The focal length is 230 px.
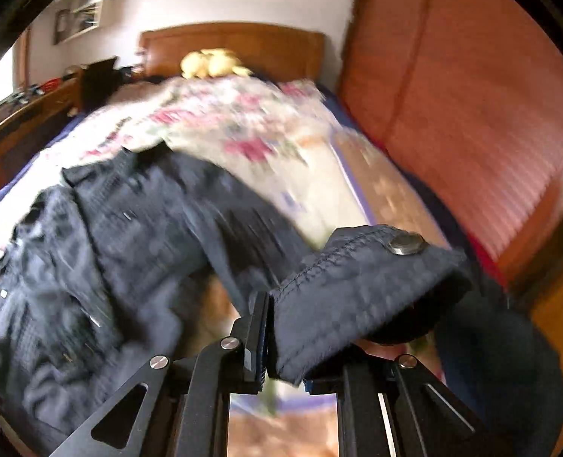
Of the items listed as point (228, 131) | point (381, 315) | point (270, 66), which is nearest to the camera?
point (381, 315)

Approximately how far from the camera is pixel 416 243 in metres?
0.078

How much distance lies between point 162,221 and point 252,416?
0.323 metres

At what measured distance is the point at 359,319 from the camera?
0.068m

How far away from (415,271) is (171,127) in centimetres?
82.0

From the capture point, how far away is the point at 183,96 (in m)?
1.023

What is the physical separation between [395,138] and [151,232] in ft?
2.786

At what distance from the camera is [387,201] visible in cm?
42.2

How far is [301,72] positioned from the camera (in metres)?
1.486

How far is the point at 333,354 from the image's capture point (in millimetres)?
68

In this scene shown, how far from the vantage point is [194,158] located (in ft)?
1.591

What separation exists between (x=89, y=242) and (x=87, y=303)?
13.8cm

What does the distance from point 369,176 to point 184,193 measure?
14.62 inches

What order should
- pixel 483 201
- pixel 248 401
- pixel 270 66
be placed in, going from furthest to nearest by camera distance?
pixel 270 66 > pixel 483 201 > pixel 248 401

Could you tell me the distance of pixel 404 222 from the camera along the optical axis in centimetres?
37.7

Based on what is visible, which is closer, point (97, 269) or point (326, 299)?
point (326, 299)

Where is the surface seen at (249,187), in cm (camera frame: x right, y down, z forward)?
(-6.1, -8.0, 45.0)

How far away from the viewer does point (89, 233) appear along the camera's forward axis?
0.332 metres

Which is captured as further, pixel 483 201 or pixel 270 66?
pixel 270 66

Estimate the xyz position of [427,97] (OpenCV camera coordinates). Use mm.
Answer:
(465, -431, 561)

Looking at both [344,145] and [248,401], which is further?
[344,145]

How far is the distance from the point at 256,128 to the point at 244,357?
28.96 inches

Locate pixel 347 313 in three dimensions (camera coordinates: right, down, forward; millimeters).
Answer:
(22, 28, 72)
